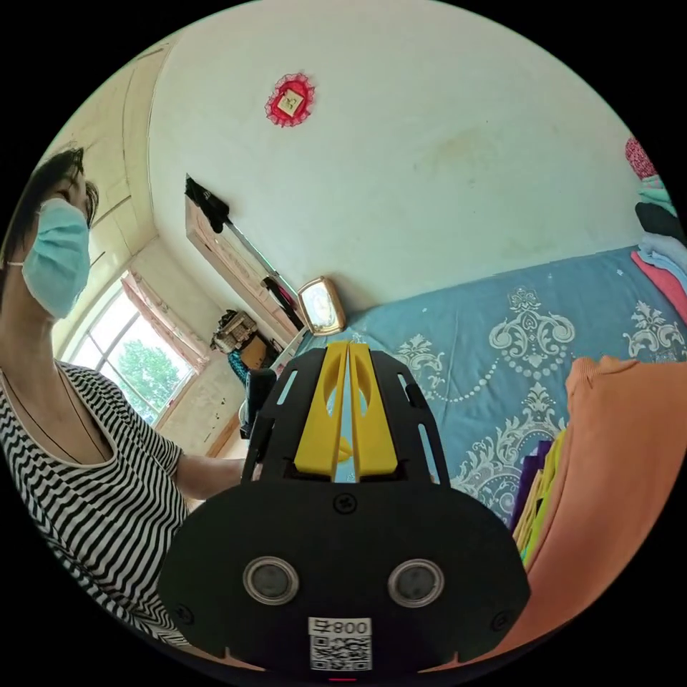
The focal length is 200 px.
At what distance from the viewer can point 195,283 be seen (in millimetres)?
2953

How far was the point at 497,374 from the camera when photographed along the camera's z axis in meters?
0.458

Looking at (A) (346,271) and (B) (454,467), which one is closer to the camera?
(B) (454,467)

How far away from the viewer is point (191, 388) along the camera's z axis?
298.9cm

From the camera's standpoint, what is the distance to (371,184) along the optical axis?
0.716 m

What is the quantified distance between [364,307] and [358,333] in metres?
0.260

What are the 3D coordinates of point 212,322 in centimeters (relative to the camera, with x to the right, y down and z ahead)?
(-245.7, -48.1, 317.3)

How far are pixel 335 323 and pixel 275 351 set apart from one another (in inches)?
78.07

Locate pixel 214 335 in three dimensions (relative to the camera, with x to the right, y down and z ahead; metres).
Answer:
(-1.943, -0.198, 2.574)

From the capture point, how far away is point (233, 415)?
3393mm

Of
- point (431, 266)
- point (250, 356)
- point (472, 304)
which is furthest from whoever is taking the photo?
point (250, 356)

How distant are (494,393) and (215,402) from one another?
408.7 cm

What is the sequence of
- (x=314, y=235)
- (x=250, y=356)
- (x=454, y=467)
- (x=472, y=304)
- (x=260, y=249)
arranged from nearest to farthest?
(x=454, y=467) → (x=472, y=304) → (x=314, y=235) → (x=260, y=249) → (x=250, y=356)

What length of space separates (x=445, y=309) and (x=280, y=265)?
51.88 inches

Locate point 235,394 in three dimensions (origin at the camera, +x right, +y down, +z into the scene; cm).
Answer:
(-212.3, 88.1, 345.1)

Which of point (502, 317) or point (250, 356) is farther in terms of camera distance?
point (250, 356)

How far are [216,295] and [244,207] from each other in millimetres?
2313

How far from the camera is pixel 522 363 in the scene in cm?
41.6

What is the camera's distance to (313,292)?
4.724 ft

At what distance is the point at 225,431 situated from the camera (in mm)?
3273

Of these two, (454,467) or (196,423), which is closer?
(454,467)

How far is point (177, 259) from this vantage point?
2711 millimetres

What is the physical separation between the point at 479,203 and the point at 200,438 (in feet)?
15.438
